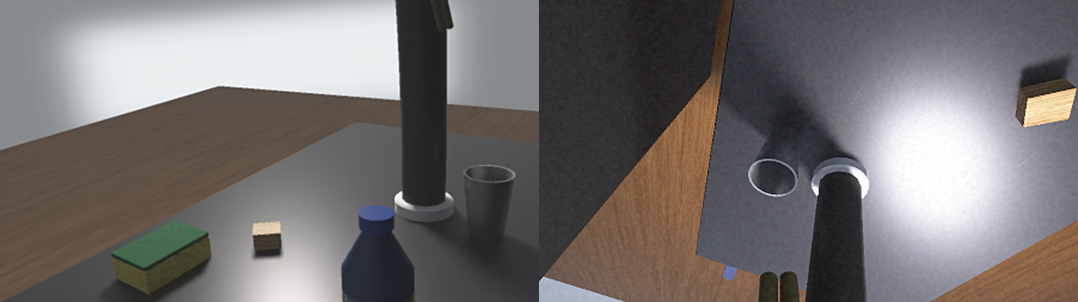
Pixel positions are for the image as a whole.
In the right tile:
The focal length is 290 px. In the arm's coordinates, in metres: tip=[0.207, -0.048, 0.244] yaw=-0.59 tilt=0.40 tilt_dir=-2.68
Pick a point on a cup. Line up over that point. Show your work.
Cup: pixel (775, 172)
Where the gripper would land: (828, 36)
Error right in the picture ≈ -0.055 m
Error up in the picture ≈ -0.171 m
Picture right, in the arm's axes = (cos(yaw), sin(yaw)) = (cos(-0.59), sin(-0.59)) = (0.831, -0.556)
Picture up, in the arm's axes = (-sin(yaw), cos(yaw)) = (0.556, 0.831)
Move = error right × picture right + error up × picture up = -0.055 × (0.831, -0.556) + (-0.171) × (0.556, 0.831) = (-0.141, -0.112) m
Target = tip + move = (0.207, -0.048) + (-0.141, -0.112) = (0.066, -0.160) m
Length of the move = √((-0.141)² + (-0.112)²) = 0.180 m
Lined up before moving (within 0.02 m)? 0.180 ≥ 0.02, so no
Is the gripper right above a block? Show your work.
Block: pixel (1044, 103)
Where the gripper would land: (828, 36)
Error right in the picture ≈ 0.240 m
Error up in the picture ≈ -0.050 m
Picture right, in the arm's axes = (cos(yaw), sin(yaw)) = (cos(-0.59), sin(-0.59)) = (0.831, -0.556)
Picture up, in the arm's axes = (-sin(yaw), cos(yaw)) = (0.556, 0.831)
Move = error right × picture right + error up × picture up = 0.240 × (0.831, -0.556) + (-0.050) × (0.556, 0.831) = (0.172, -0.175) m
Target = tip + move = (0.207, -0.048) + (0.172, -0.175) = (0.379, -0.223) m
Length of the move = √(0.172² + (-0.175)²) = 0.245 m
Lined up (within 0.02 m)? 0.245 ≥ 0.02, so no
